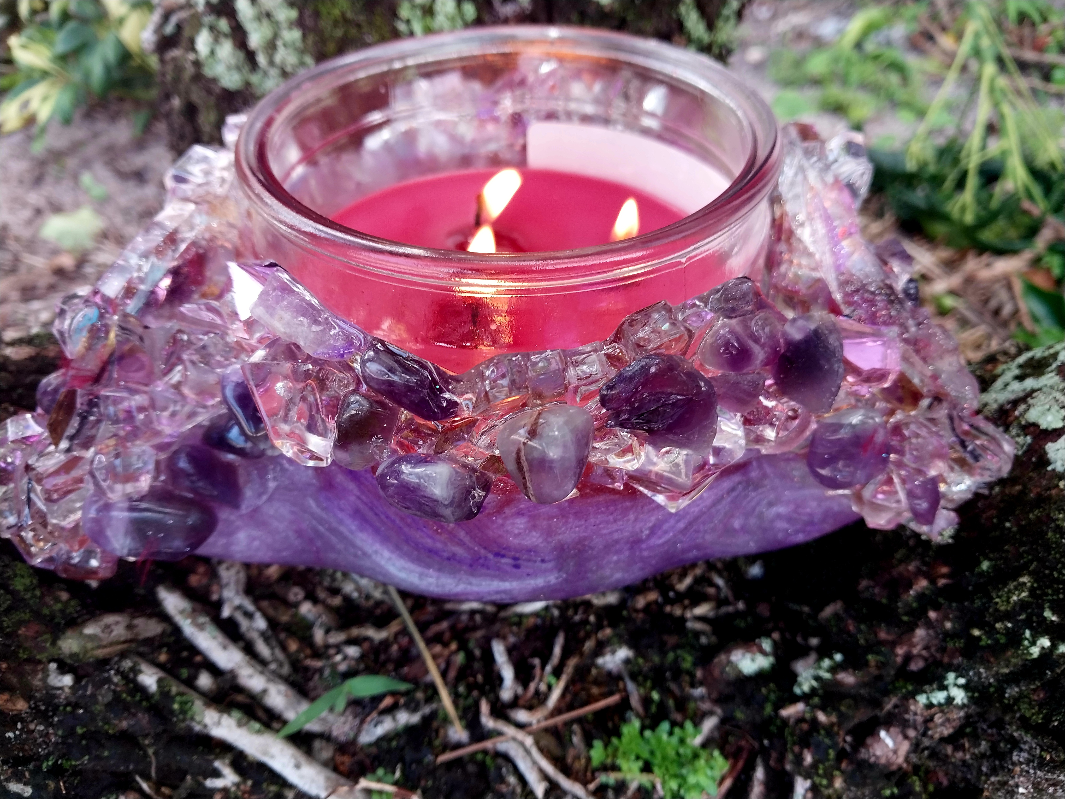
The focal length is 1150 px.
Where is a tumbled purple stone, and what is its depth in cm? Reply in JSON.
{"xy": [149, 524], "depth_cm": 20.6}
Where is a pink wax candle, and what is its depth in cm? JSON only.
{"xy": [552, 238], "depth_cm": 22.6}
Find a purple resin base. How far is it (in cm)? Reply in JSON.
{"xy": [527, 534], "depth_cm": 21.5}
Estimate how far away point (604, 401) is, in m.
0.19
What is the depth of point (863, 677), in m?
0.21
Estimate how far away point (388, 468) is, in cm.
18.8
